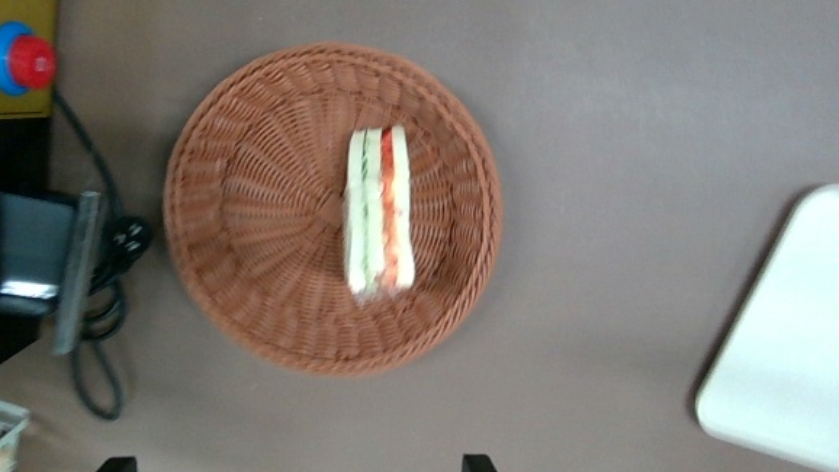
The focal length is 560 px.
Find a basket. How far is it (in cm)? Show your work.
Pixel: (256, 169)
Opposite edges: (214, 90), (453, 329)
Span in pixels = sqrt((453 - 214)**2 + (329 - 90)**2) = 338 px
Physical span ~ 29.3 cm
Depth = focal length * physical span / span in pixels = 560 * 29.3 / 338 = 48.5 cm
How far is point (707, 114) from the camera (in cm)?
50.6
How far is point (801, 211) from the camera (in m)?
0.518
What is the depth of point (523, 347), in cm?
56.7
